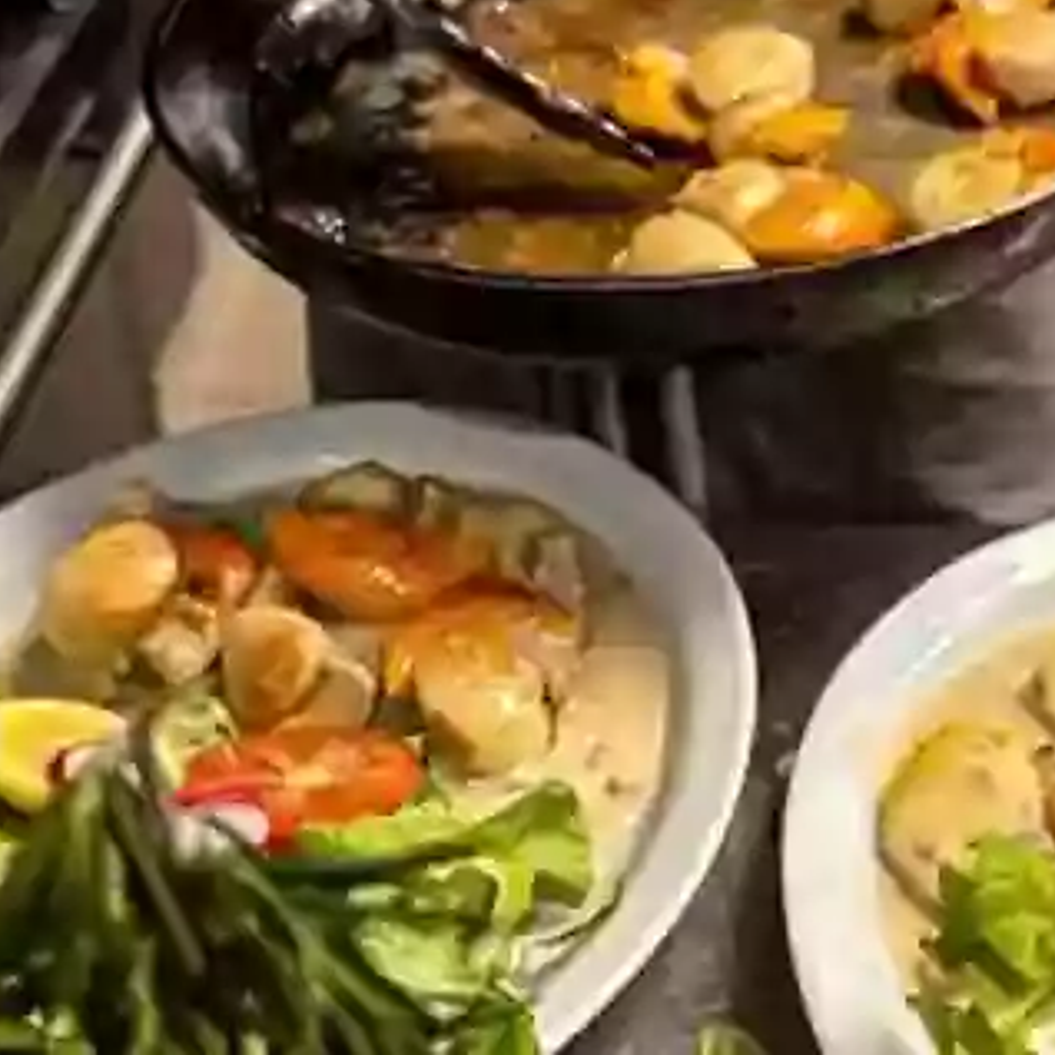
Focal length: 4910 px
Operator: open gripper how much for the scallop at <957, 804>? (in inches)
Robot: Around 1.7 in.
